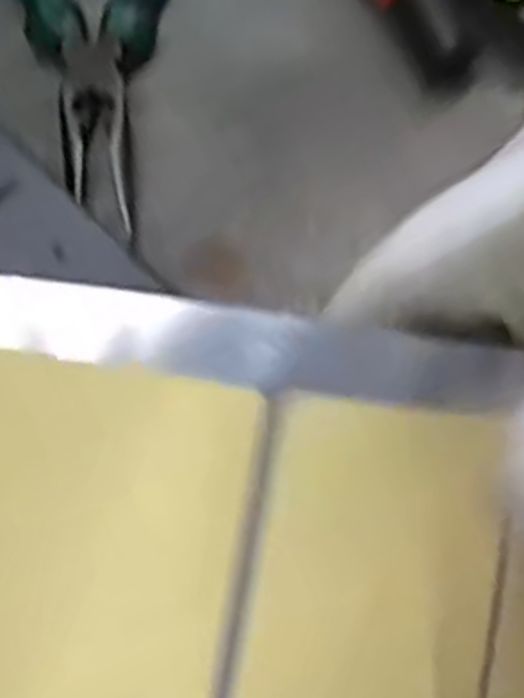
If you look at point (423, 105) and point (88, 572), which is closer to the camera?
point (88, 572)

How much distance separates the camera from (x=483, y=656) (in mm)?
198

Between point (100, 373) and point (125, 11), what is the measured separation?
23.5 centimetres

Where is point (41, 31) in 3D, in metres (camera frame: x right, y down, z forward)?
(-0.073, -0.106, 0.375)

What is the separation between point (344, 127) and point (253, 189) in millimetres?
38

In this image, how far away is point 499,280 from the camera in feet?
0.617

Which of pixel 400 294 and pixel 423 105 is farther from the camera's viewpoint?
pixel 423 105

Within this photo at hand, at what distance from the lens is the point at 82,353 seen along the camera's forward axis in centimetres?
16.9

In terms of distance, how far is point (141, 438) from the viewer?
6.83 inches

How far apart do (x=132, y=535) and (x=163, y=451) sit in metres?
0.014

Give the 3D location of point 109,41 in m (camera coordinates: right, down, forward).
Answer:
(-0.050, -0.102, 0.372)

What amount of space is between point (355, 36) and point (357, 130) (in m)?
0.036

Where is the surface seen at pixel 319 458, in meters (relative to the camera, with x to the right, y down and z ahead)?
(0.009, 0.018, 0.180)

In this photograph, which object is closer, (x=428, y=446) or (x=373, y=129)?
(x=428, y=446)

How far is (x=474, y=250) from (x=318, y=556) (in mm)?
58

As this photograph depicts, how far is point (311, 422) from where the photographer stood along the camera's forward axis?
178 millimetres

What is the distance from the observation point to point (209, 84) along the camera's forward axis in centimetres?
38.3

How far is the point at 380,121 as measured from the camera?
37.6 centimetres

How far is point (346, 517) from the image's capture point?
18.3 cm

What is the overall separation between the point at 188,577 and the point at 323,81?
244 mm

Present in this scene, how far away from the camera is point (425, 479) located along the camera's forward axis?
0.186 m
